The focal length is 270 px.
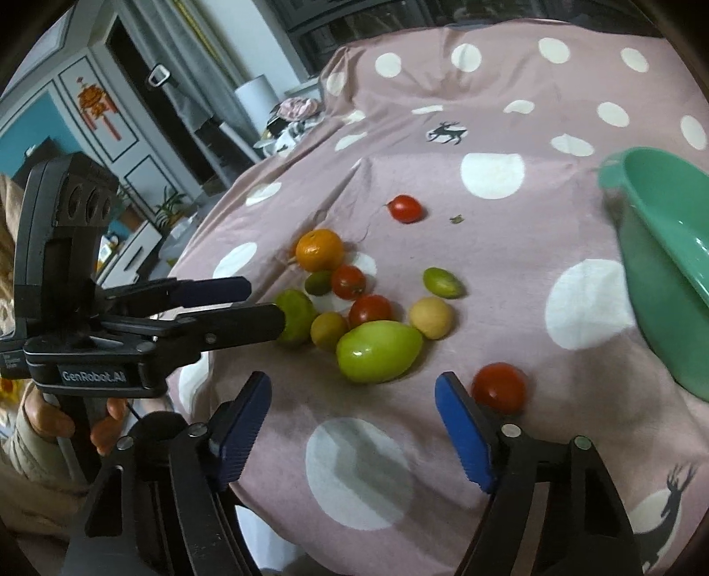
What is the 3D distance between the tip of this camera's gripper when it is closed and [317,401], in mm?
39

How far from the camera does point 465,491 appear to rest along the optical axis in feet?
0.27

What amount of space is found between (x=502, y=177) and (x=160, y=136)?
2638 mm

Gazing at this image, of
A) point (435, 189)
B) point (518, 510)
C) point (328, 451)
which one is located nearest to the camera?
point (518, 510)

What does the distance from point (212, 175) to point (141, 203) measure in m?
0.76

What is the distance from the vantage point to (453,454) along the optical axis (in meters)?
0.10

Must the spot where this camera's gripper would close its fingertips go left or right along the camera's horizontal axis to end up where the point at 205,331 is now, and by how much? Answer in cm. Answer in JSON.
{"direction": "left", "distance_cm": 6.3}

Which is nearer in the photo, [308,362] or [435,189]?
[308,362]

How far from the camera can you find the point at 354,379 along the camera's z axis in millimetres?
153

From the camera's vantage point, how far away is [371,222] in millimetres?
273

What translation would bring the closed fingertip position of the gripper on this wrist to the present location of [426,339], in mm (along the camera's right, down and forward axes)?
(46, -14, 41)

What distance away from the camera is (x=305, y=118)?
2.158ft

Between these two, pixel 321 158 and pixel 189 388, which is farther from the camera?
pixel 321 158

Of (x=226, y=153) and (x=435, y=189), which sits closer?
(x=435, y=189)

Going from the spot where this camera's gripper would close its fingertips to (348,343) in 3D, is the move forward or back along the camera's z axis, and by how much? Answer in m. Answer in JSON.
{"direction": "forward", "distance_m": 0.025}

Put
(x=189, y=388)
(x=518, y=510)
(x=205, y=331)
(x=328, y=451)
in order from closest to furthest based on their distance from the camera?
(x=518, y=510) → (x=205, y=331) → (x=328, y=451) → (x=189, y=388)

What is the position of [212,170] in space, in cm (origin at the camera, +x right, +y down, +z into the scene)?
(-131.4, -125.2, 210.8)

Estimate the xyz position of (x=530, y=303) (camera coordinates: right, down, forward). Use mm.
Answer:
(114, 0, 149)

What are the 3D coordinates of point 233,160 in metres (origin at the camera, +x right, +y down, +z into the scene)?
(-0.626, -0.754, 1.198)

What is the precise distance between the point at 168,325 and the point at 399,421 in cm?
11.0

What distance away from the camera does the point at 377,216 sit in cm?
27.5

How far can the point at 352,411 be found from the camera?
12.9cm

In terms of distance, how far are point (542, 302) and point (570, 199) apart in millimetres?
109

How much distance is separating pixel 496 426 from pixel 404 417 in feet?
0.21

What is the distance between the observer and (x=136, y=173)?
60.34 inches

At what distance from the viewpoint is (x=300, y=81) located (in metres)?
1.01

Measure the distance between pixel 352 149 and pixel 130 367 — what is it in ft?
1.50
